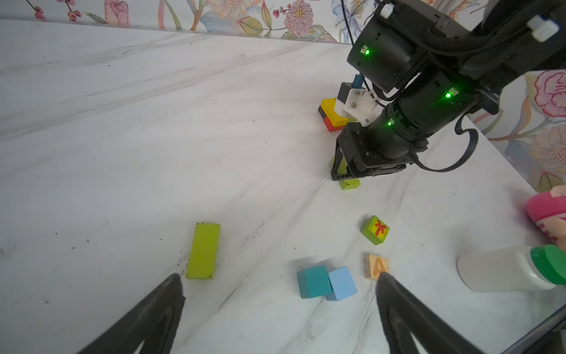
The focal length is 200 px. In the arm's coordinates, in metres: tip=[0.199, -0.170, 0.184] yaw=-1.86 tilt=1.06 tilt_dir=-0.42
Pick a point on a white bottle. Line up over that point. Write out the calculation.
White bottle: pixel (504, 275)
Going straight down, the gripper lands at: (246, 302)
Offset right in the image: about 0.333 m
Offset up in the image: about 0.023 m
Image right, in the arm's axes = (cos(yaw), sin(yaw)) = (cos(-1.86), sin(-1.86)) = (-0.285, -0.958)
Image up, in the arm's axes = (-sin(yaw), cos(yaw)) = (0.958, -0.285)
Move = offset right * image right + offset up * image up = 0.333 * (-0.285, -0.958) + 0.023 * (0.958, -0.285) = (-0.073, -0.326) m
New position = tip + move = (0.199, -0.170) + (-0.073, -0.326) = (0.126, -0.496) m
Distance to move = sqrt((-0.073)^2 + (-0.326)^2) = 0.334 m
Already lined up (within 0.02 m)? 0.334 >= 0.02, so no
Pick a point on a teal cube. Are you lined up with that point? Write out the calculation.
Teal cube: pixel (315, 286)
Going straight down, the gripper lands at: (246, 302)
Offset right in the image: about 0.077 m
Offset up in the image: about 0.012 m
Image right, in the arm's axes = (cos(yaw), sin(yaw)) = (cos(-1.86), sin(-1.86)) = (-0.285, -0.958)
Image up, in the arm's axes = (-sin(yaw), cos(yaw)) = (0.958, -0.285)
Move = offset right * image right + offset up * image up = 0.077 * (-0.285, -0.958) + 0.012 * (0.958, -0.285) = (-0.010, -0.077) m
New position = tip + move = (0.199, -0.170) + (-0.010, -0.077) = (0.189, -0.247) m
Distance to move = sqrt((-0.010)^2 + (-0.077)^2) = 0.078 m
Lined up (within 0.02 m)? 0.078 >= 0.02, so no
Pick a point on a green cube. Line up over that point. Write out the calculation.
Green cube: pixel (207, 231)
Going straight down, the gripper lands at: (246, 302)
Offset right in the image: about -0.057 m
Offset up in the image: about 0.072 m
Image right, in the arm's axes = (cos(yaw), sin(yaw)) = (cos(-1.86), sin(-1.86)) = (-0.285, -0.958)
Image up, in the arm's axes = (-sin(yaw), cos(yaw)) = (0.958, -0.285)
Move = offset right * image right + offset up * image up = -0.057 * (-0.285, -0.958) + 0.072 * (0.958, -0.285) = (0.085, 0.034) m
New position = tip + move = (0.199, -0.170) + (0.085, 0.034) = (0.284, -0.136) m
Distance to move = sqrt(0.085^2 + 0.034^2) = 0.092 m
Already lined up (within 0.02 m)? 0.092 >= 0.02, so no
